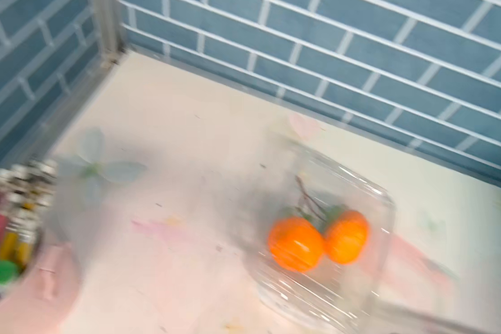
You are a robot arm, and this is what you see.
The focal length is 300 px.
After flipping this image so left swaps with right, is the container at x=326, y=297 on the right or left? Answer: left
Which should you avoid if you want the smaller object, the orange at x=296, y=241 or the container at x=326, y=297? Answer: the container
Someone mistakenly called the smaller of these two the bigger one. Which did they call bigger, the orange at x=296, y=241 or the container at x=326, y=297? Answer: the orange
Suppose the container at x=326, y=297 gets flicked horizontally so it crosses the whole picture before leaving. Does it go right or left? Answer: left
